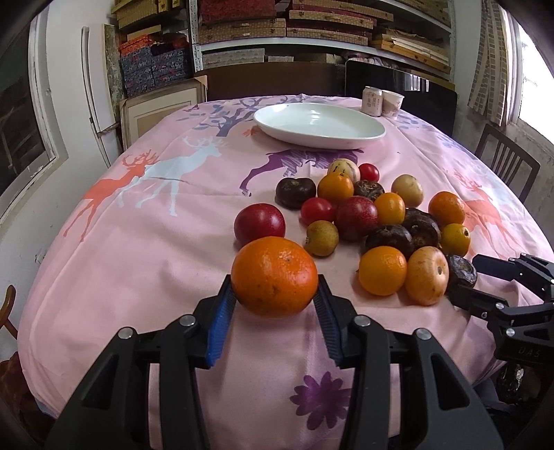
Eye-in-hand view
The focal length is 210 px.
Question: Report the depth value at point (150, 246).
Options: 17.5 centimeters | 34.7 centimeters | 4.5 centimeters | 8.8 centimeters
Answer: 17.5 centimeters

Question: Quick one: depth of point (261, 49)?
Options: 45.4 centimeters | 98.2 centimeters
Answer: 98.2 centimeters

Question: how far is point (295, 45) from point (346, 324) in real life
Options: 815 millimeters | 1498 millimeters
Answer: 1498 millimeters

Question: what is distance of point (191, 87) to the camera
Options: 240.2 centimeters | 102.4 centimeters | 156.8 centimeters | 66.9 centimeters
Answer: 102.4 centimeters

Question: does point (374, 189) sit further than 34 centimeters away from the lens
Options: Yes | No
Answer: No

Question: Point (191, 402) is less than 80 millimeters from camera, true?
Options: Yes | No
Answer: Yes

